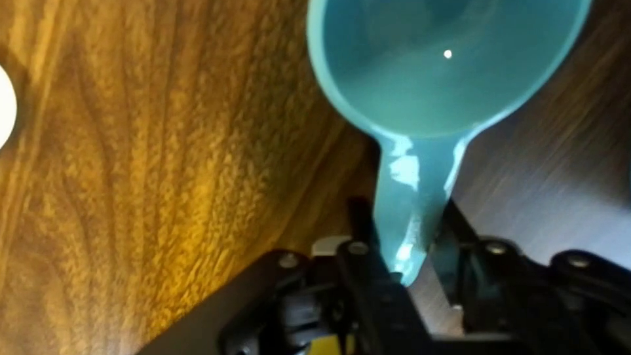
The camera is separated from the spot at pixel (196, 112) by 15.5 centimeters.
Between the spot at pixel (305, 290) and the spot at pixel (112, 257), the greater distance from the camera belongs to the spot at pixel (112, 257).
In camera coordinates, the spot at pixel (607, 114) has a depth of 16.7 centimeters.
